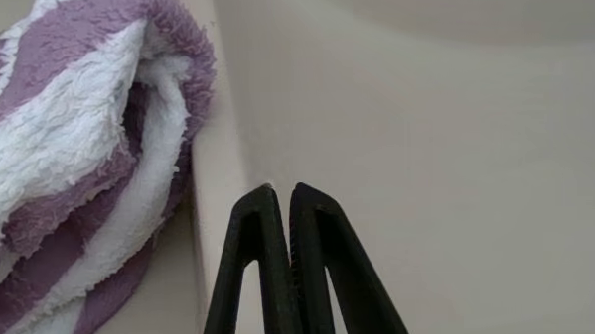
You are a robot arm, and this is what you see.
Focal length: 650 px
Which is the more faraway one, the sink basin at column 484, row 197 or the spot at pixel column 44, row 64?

the sink basin at column 484, row 197

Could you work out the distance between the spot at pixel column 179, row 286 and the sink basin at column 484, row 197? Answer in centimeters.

17.2 cm

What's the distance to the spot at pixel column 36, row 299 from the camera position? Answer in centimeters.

19.2 cm

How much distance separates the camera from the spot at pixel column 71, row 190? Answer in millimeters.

154 mm

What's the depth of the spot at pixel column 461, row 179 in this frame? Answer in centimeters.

34.2 cm

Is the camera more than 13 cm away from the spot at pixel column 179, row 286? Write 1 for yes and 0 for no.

1

